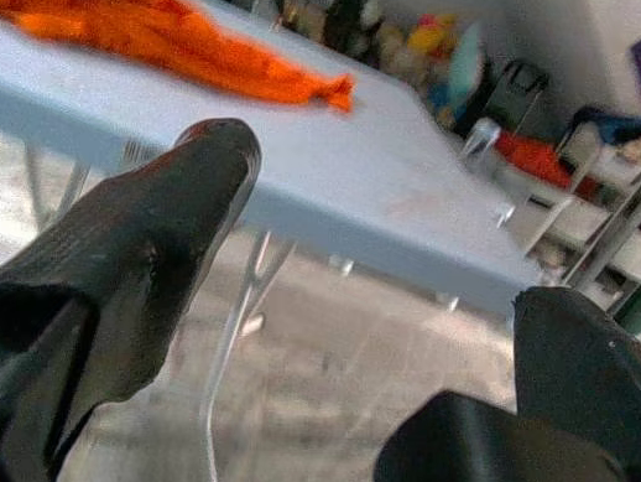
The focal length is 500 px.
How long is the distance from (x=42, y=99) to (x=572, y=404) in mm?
356

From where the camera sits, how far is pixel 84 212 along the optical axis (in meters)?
0.065

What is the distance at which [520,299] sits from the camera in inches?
4.18

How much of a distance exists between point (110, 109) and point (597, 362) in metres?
0.355

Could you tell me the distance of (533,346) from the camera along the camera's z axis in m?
0.095

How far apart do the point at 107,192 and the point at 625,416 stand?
0.077 metres

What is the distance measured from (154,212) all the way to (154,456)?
3.354 feet

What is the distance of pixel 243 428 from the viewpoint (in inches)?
41.43

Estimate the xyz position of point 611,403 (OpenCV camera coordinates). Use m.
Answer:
(0.041, 0.023, 0.070)

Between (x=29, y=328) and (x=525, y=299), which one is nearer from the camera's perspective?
(x=29, y=328)

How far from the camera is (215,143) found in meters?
0.086

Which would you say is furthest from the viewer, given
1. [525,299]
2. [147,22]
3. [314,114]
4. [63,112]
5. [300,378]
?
[300,378]

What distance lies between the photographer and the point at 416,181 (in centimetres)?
50.4

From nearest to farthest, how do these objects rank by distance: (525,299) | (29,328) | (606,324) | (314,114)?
1. (29,328)
2. (606,324)
3. (525,299)
4. (314,114)

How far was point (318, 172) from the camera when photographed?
0.432m

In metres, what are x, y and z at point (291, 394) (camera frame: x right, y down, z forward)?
(-0.065, 0.346, 1.149)

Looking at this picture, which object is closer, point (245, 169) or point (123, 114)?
point (245, 169)

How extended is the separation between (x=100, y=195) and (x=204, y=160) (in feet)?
0.055

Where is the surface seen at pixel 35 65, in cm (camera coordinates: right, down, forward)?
(-20.2, -12.5, 36.3)

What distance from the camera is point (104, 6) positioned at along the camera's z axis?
0.416 meters

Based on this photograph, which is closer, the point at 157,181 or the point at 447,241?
the point at 157,181

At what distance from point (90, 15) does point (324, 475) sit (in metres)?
0.878

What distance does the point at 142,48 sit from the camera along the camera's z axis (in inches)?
17.08
